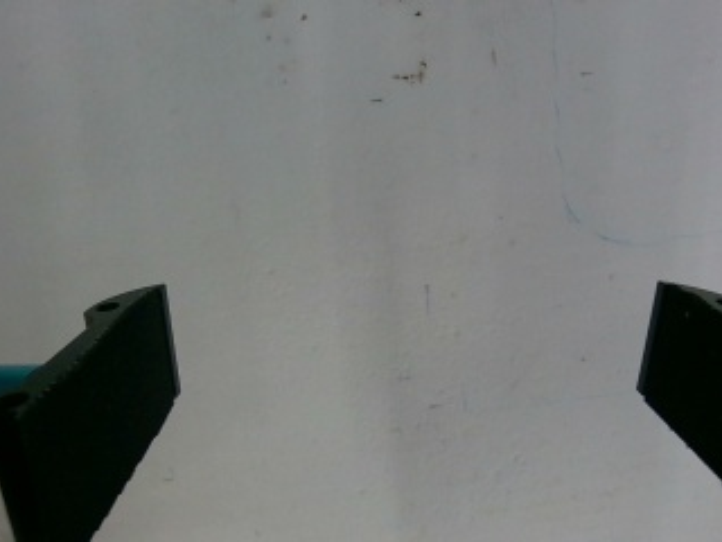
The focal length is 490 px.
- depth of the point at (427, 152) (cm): 21.3
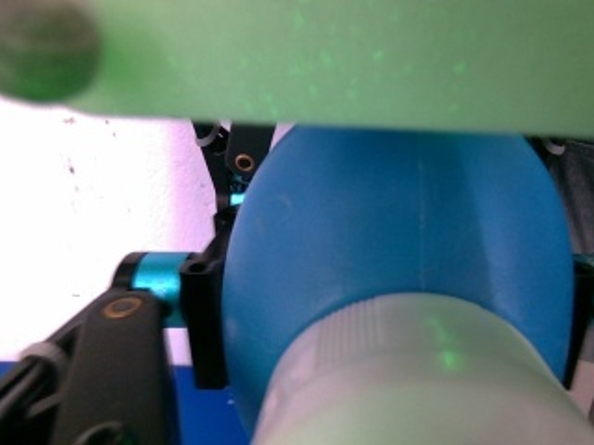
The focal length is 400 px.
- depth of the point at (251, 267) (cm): 7.6
